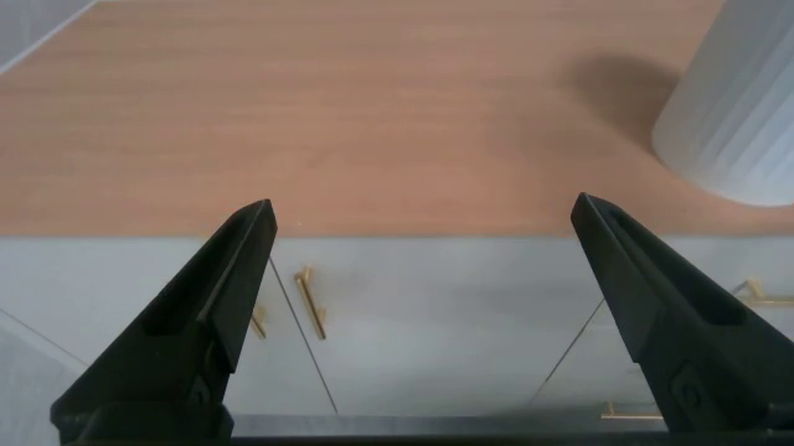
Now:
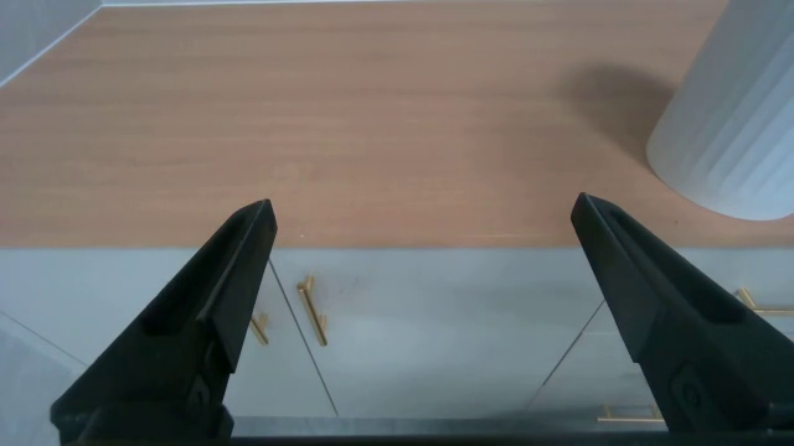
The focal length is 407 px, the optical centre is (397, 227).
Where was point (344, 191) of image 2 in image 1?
[343, 179]
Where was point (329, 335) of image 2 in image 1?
[328, 329]
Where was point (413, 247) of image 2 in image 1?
[414, 235]
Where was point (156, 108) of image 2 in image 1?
[153, 98]
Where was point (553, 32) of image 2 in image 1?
[555, 23]
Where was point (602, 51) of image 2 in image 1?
[605, 41]
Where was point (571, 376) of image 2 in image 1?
[574, 372]
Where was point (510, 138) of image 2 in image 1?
[512, 126]
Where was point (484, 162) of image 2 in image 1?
[486, 151]
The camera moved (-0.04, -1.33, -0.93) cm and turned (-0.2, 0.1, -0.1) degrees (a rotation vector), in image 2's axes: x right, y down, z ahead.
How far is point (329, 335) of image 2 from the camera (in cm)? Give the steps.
Match in image 1: (328, 329)
Lens distortion: small
Corrected for the turn = (328, 329) rotated by (0.2, -0.1, 0.1) degrees = (327, 327)
Parallax in y = 327 - 335 = -8 px, too small to triangulate
Estimated depth ≈ 62.8 cm
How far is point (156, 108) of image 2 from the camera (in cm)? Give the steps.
Match in image 1: (153, 98)
Lens distortion: small
Corrected for the turn = (153, 98) rotated by (0.2, -0.1, 0.1) degrees = (152, 96)
Parallax in y = 96 - 108 = -12 px
Pixels from centre = 96 - 227 = -131 px
Depth = (focal length × move down - pixels from centre × move ahead) / parallax = (407 × (-1.33) - (-131) × (-0.93)) / (-12) = (-541.31 - 121.83) / (-12) = -663.14 / (-12) = 55.3 cm
